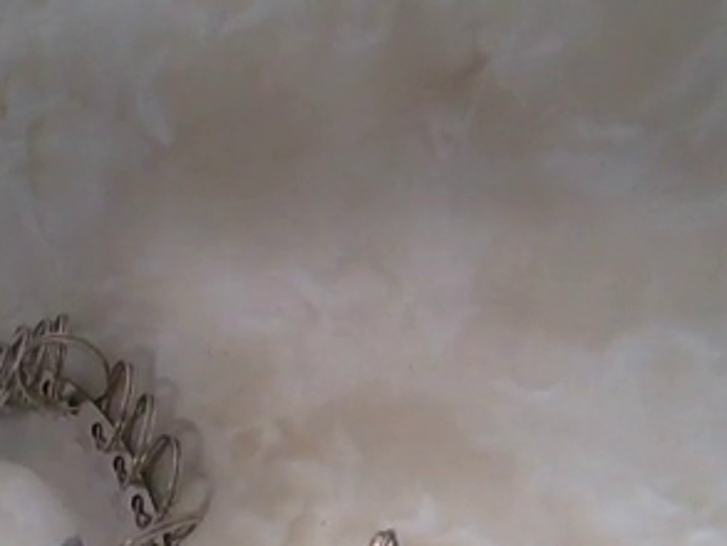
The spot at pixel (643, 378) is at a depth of 169 mm.
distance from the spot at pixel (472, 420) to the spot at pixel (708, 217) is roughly 56 mm
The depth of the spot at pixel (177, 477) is 227 mm.
